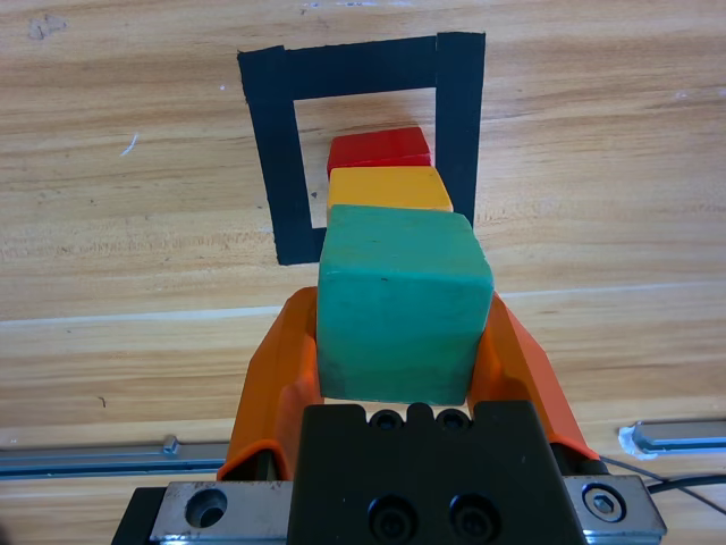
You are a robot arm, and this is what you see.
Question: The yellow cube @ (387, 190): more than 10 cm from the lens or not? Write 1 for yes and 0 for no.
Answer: 1

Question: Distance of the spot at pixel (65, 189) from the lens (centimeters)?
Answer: 21.7 cm.

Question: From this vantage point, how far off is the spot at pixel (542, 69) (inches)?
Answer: 7.4 in.

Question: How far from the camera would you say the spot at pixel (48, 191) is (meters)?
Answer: 0.217 m.

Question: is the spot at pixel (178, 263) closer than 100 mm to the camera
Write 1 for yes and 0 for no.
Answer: 0

